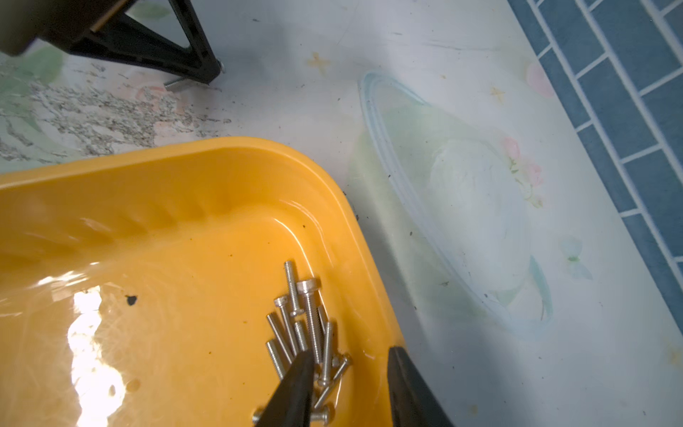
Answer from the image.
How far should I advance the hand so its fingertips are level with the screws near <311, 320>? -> approx. 2.0 inches
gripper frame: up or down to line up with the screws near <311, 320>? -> down
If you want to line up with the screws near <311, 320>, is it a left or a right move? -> left
